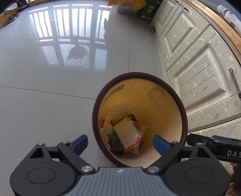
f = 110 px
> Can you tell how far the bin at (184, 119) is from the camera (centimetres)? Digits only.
27.7
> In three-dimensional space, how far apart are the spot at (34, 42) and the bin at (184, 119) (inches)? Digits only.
39.6
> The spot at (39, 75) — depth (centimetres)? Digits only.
48.1
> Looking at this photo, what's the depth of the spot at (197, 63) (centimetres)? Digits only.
33.1
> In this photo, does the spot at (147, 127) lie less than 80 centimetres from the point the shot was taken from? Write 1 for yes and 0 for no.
1
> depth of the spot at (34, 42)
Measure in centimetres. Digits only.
53.7
